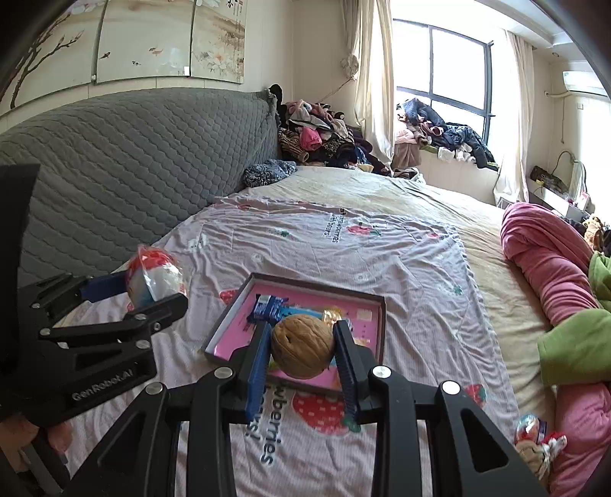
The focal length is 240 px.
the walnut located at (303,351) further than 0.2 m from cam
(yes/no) no
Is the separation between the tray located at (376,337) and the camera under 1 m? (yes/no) yes
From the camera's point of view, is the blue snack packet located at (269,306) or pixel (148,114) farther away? pixel (148,114)
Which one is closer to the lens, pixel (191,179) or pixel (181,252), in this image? pixel (181,252)
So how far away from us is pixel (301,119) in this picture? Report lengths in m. 1.673
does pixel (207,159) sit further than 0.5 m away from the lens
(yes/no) yes
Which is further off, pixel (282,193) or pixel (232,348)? pixel (282,193)
